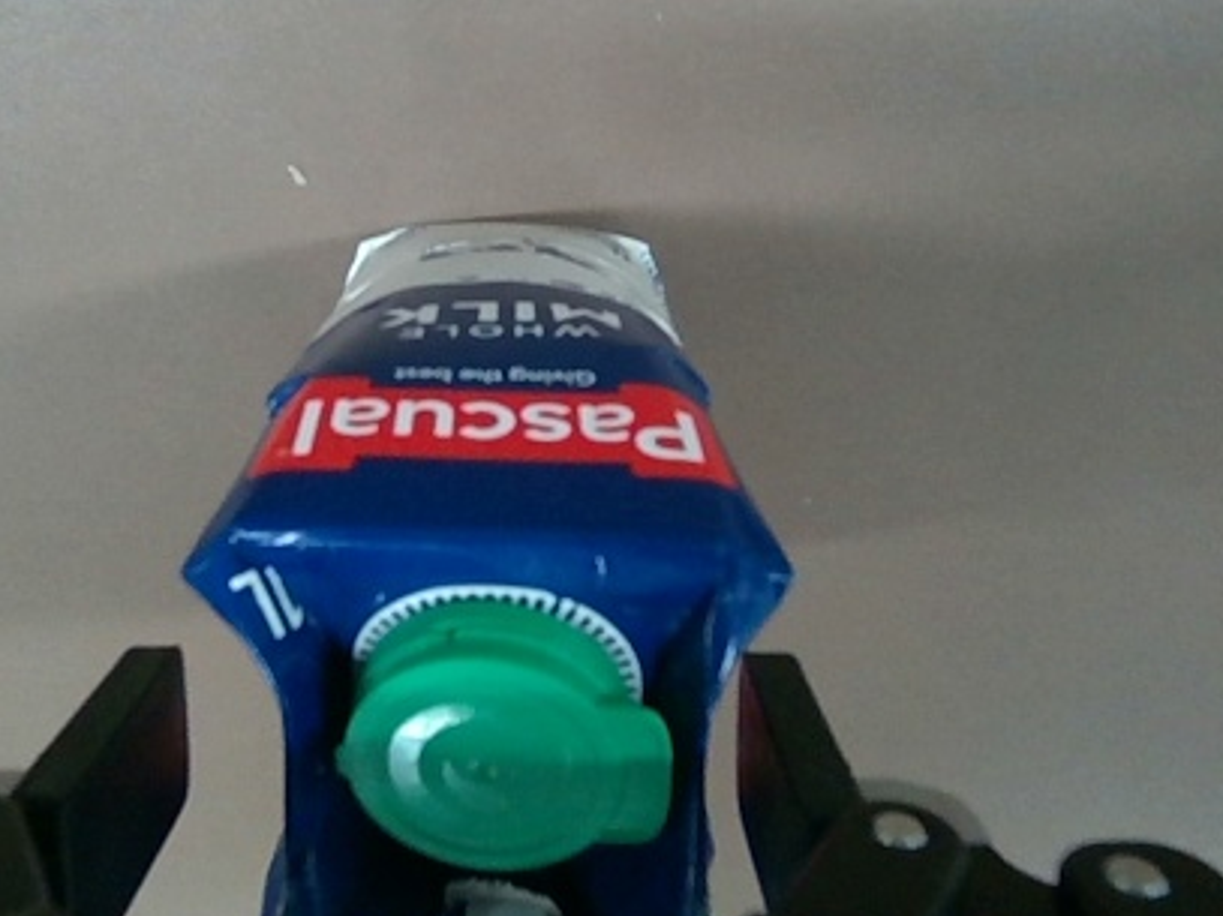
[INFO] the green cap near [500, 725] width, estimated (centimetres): 3.4
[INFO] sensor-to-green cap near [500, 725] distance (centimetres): 12.0
